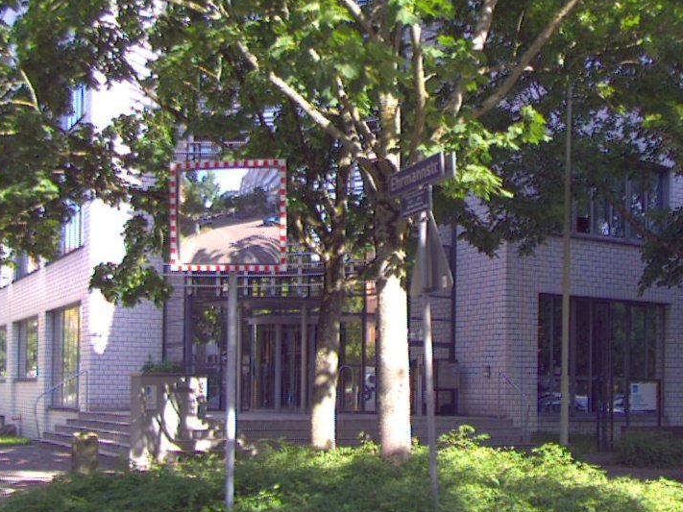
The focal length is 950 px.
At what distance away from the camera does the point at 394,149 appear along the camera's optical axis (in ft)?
32.5

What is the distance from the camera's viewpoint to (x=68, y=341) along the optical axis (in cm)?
2791

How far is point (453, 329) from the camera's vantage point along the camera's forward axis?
23.8 m

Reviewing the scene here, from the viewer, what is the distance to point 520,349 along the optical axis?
2253 cm

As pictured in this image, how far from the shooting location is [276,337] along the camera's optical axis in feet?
76.3

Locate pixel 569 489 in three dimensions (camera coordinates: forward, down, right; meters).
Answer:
(7.71, 1.87, 1.90)

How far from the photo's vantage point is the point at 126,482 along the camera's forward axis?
8.50 m

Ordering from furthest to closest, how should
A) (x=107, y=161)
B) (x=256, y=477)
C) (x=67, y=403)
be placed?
1. (x=67, y=403)
2. (x=107, y=161)
3. (x=256, y=477)

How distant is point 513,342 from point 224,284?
7918mm

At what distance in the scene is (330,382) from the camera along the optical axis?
13606 mm

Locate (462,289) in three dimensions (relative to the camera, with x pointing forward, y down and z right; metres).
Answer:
(23.69, 0.82, 3.02)

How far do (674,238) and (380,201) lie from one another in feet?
48.5

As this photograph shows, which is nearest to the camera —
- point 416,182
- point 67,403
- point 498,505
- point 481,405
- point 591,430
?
point 498,505

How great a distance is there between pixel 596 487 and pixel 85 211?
19909 millimetres

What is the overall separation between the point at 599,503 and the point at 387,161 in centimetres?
411

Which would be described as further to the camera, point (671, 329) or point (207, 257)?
point (671, 329)

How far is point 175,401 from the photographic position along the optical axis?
17542 mm

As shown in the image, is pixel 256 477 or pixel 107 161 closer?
pixel 256 477

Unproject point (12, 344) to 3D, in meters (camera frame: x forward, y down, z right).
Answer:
(35.03, 3.16, -12.17)

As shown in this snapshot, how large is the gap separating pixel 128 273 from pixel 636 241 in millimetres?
11980

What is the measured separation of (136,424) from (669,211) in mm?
12804

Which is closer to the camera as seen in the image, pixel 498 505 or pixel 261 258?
pixel 498 505

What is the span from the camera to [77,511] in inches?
306
